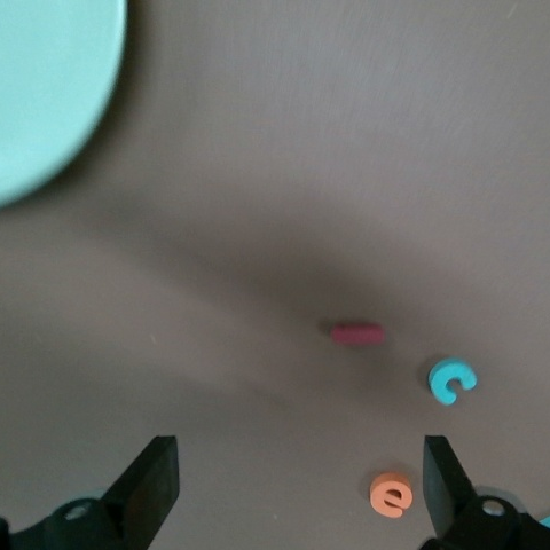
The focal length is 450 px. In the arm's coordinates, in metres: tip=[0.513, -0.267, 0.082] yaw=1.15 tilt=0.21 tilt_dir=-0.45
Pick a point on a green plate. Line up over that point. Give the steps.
Green plate: at (39, 60)
Where the gripper would land: (311, 346)
Error right in the picture ≈ -0.122 m
Error up in the picture ≈ 0.147 m
Picture right, in the arm's axes = (cos(yaw), sin(yaw)) = (cos(1.15), sin(1.15)) = (0.408, 0.913)
Picture up, in the arm's axes = (-sin(yaw), cos(yaw)) = (-0.913, 0.408)
Move = error right · picture right + error up · picture up = -0.122 · (0.408, 0.913) + 0.147 · (-0.913, 0.408) = (-0.184, -0.051) m
New position = tip + move = (0.513, -0.267) + (-0.184, -0.051) = (0.329, -0.318) m
Distance to move = √((-0.184)² + (-0.051)²) = 0.191 m
Lined up already (within 0.02 m)? 0.191 ≥ 0.02, so no
